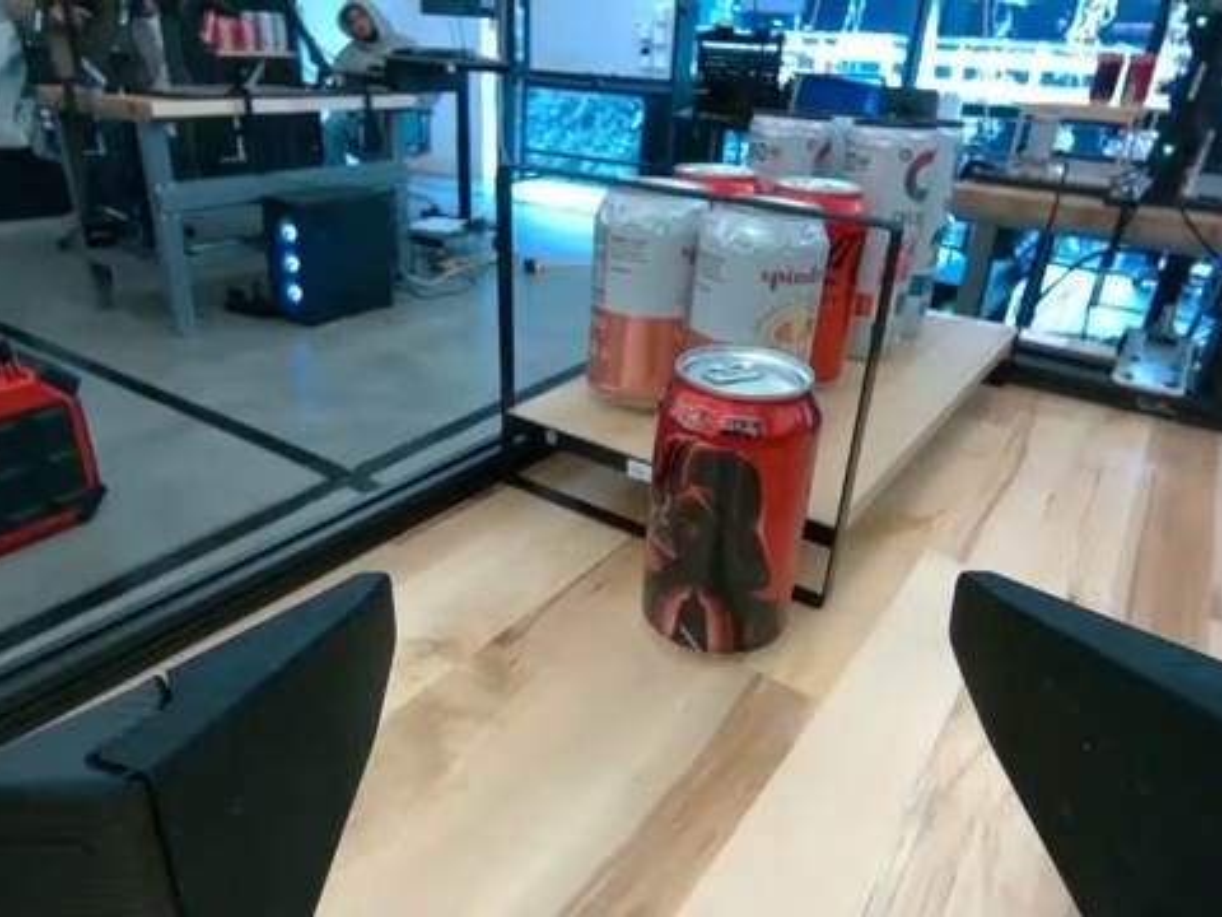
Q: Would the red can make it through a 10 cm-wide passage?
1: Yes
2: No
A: 1
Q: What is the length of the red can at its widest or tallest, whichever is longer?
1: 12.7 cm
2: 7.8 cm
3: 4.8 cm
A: 1
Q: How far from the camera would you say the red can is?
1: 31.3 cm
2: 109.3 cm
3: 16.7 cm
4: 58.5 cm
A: 1
